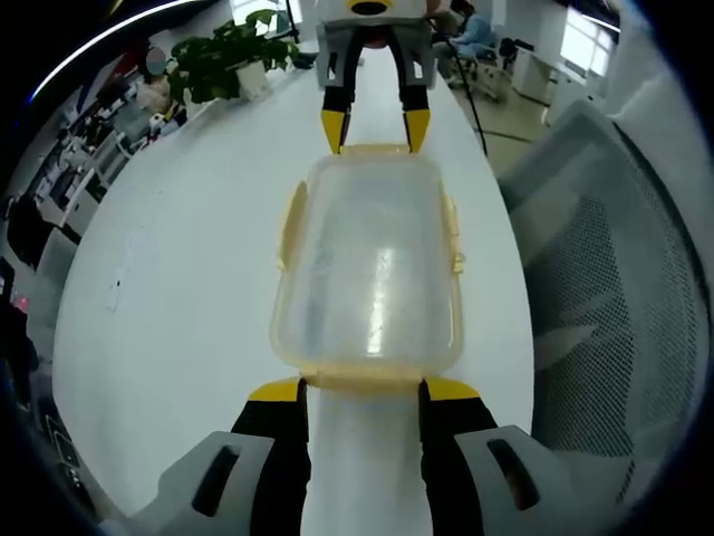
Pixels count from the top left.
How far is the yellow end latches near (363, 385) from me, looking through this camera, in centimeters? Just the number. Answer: 11.4
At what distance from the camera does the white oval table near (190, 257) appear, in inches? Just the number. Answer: 9.8
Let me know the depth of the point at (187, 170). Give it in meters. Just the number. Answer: 0.351
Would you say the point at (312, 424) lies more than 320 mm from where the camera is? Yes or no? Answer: No
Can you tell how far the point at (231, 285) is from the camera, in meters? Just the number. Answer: 0.226
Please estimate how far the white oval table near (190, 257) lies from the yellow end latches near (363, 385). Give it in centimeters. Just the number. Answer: 27.3
